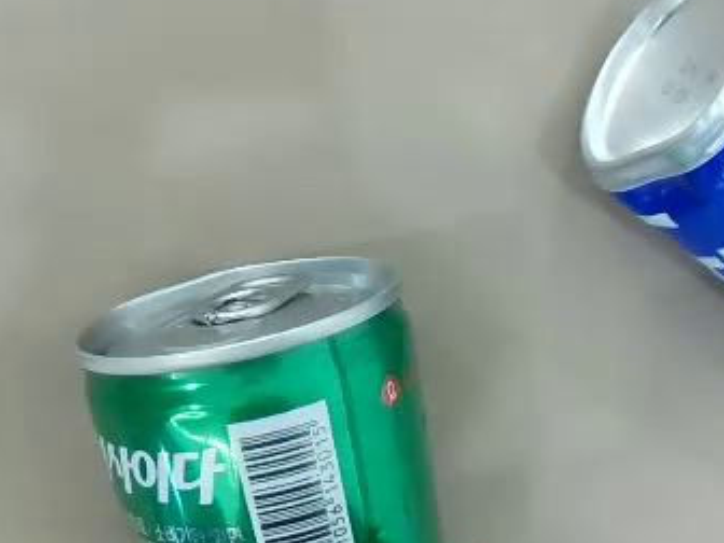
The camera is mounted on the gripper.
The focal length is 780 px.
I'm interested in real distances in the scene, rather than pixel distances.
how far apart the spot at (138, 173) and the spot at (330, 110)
About 37 mm
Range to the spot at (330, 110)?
About 143 mm
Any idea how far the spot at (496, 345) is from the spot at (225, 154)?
About 67 mm
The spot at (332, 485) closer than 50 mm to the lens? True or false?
False
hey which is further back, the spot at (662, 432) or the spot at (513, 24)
The spot at (662, 432)
